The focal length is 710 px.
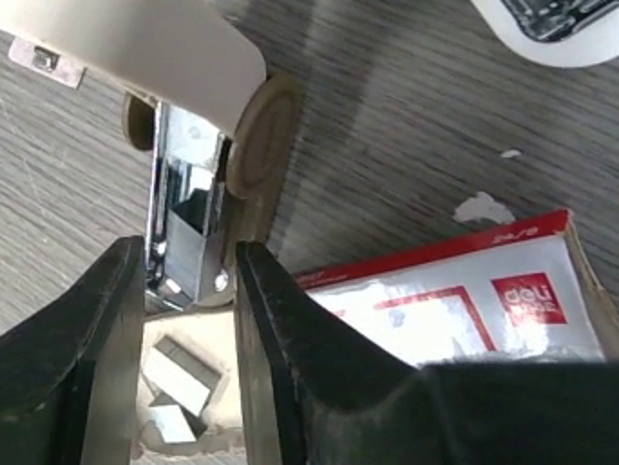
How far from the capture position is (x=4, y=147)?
192mm

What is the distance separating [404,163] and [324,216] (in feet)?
0.074

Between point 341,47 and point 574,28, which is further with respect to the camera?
point 341,47

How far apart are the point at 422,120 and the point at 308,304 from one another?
0.049 meters

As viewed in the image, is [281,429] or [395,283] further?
[395,283]

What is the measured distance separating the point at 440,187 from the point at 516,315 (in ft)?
0.090

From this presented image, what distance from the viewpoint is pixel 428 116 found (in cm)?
13.8

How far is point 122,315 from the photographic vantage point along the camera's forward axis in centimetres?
10.7

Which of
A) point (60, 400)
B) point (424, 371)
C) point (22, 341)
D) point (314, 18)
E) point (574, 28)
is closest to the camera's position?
point (424, 371)

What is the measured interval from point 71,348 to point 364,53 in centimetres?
8.1

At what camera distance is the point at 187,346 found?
0.190 metres

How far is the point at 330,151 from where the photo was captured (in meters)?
0.150

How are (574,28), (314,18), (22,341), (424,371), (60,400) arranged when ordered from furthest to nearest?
(314,18) > (574,28) > (22,341) > (60,400) > (424,371)

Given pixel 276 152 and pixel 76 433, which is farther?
pixel 276 152

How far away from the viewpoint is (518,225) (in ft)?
0.451

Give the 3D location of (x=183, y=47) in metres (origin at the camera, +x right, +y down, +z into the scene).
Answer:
(-0.018, -0.026, 0.099)

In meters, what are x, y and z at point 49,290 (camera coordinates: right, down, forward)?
(-0.079, 0.018, 0.209)

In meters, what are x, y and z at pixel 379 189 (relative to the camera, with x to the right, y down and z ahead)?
(0.014, -0.009, 0.149)

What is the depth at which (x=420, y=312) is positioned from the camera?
0.471ft

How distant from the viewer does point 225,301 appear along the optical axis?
164mm

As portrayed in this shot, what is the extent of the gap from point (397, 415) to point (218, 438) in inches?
6.65

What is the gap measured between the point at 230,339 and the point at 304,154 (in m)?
0.057

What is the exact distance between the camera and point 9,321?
225 mm
